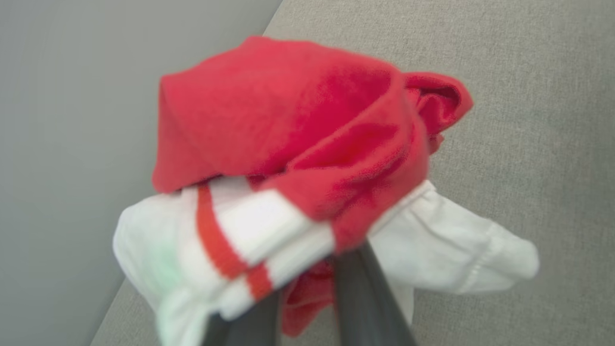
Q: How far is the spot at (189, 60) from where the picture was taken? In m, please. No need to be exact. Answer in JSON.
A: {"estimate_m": 0.51}
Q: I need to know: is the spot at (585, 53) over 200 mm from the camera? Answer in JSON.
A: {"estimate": true}
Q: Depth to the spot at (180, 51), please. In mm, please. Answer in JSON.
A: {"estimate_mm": 492}
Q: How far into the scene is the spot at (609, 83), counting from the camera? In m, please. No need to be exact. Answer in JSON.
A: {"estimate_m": 0.24}
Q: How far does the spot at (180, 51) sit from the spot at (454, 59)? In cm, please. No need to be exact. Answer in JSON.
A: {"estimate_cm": 44}
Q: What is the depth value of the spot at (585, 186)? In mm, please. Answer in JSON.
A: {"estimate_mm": 217}
